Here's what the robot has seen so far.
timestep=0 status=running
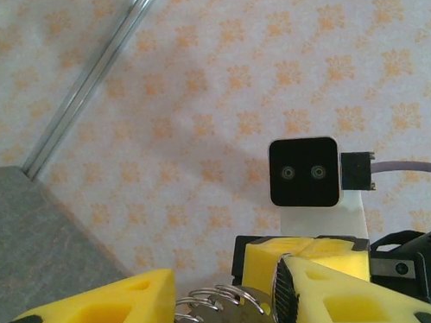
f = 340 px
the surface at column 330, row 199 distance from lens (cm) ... 19.6
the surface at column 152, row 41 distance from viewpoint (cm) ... 71.5
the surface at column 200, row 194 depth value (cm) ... 70.7
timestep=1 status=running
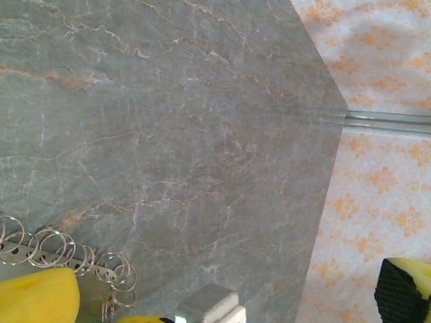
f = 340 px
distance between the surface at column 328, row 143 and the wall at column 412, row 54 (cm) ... 22.6
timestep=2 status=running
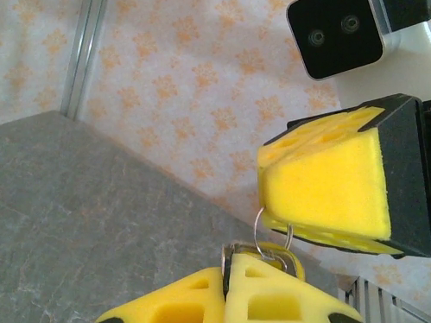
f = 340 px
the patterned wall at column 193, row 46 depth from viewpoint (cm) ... 65.1
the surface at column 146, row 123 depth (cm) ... 74.9
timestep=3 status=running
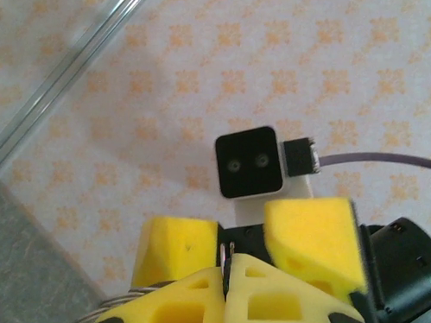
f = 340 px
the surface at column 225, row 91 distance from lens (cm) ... 65.0
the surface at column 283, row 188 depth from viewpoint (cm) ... 20.0
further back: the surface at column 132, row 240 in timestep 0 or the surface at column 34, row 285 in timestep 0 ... surface at column 132, row 240 in timestep 0
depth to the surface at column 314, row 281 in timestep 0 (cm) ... 7.8
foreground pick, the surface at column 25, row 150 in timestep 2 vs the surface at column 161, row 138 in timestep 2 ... surface at column 25, row 150 in timestep 2
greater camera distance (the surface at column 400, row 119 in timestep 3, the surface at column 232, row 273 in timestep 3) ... surface at column 400, row 119 in timestep 3
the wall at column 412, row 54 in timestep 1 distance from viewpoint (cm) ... 50.1
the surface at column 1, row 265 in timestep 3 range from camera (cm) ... 53.3
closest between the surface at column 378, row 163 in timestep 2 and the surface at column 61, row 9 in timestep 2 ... surface at column 378, row 163 in timestep 2
